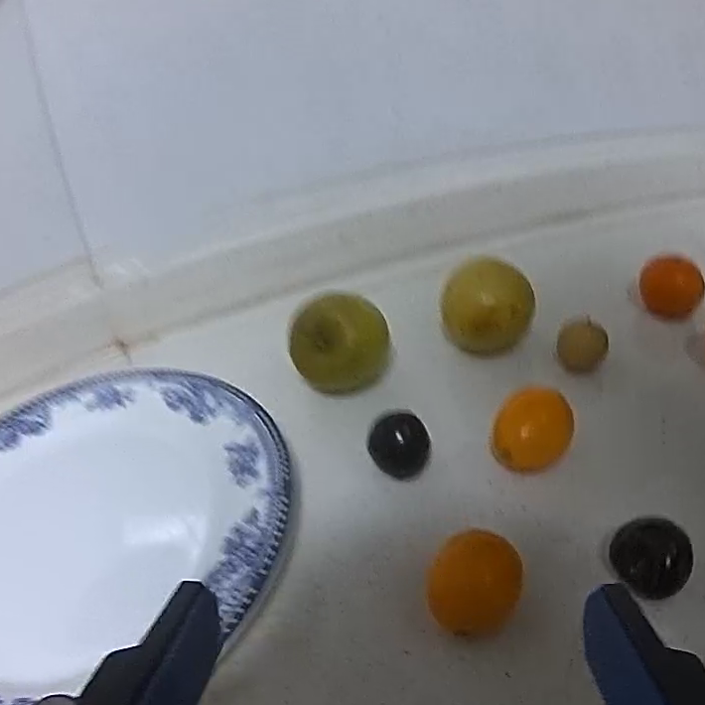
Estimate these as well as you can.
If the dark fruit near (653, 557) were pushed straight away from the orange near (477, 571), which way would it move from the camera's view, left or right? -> right
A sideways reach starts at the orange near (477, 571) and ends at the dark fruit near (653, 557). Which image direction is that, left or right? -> right
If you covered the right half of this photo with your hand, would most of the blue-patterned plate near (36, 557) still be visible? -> yes
